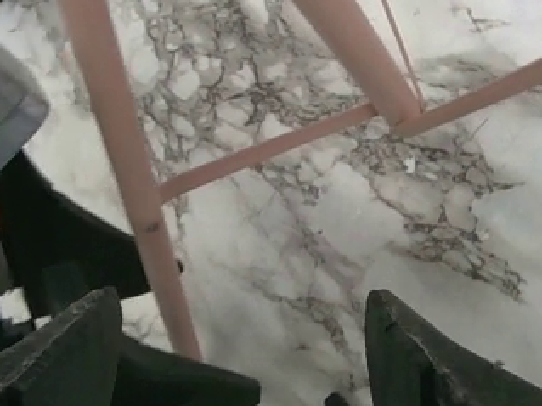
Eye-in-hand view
How much farther away does the spot at pixel (55, 62) sit than the spot at pixel (199, 203), in metres? Just the number.
Answer: 0.111
Compute the depth of the spot at pixel (274, 267) in camera coordinates. Measure in metres. Just the number.
Answer: 0.376
Tell me if the spot at pixel (124, 374) is beyond 0.092 m from the camera.
Answer: Yep.
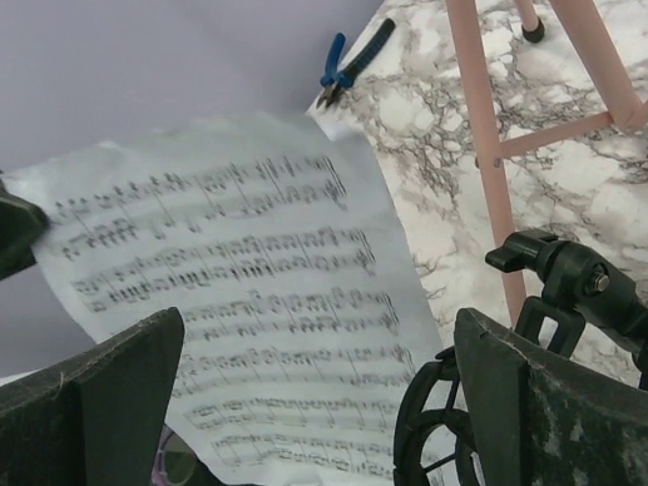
How much farther away does the spot at pixel (14, 103) sit than the spot at pixel (243, 259), in metres? Just the number.
Answer: 0.379
Compute the depth of the spot at pixel (578, 68) in camera coordinates. Measure in metres. Just the number.
Answer: 0.431
Tell me if the spot at pixel (589, 244) is beyond 0.15 m from the camera.
Answer: Yep.
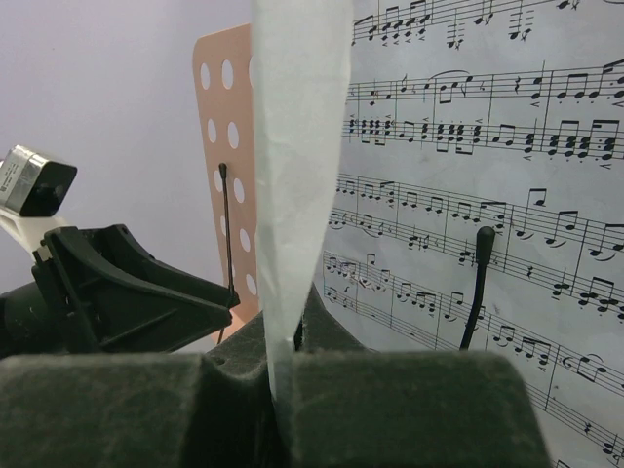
How much farther away does the spot at pixel (152, 317) sit than the spot at pixel (520, 232), in metres? Just the number.
Answer: 0.121
Compute the depth of the spot at pixel (573, 275) in camera coordinates. Measure in metres. Just the number.
Answer: 0.113
Tell me if the spot at pixel (397, 65) is beyond 0.07 m from the camera.
Answer: Yep.
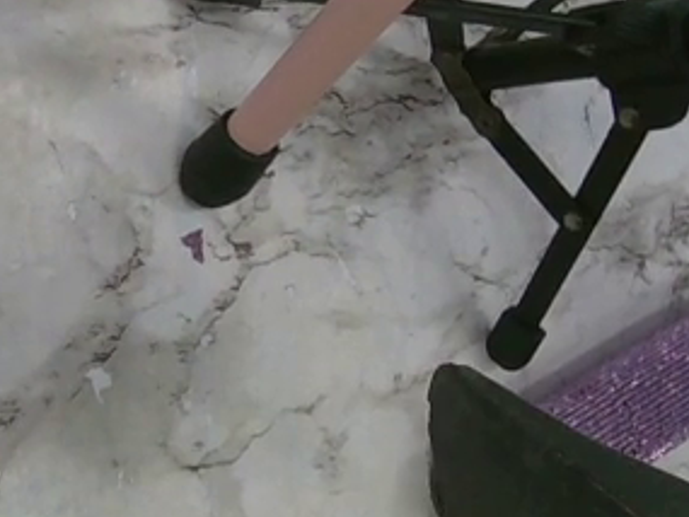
Compute the depth of the spot at pixel (64, 102) in camera coordinates. Measure in metres. Just the number.
Answer: 0.229
Tell me if the spot at pixel (661, 300) is beyond 0.7 m from the camera.
Answer: Nope.
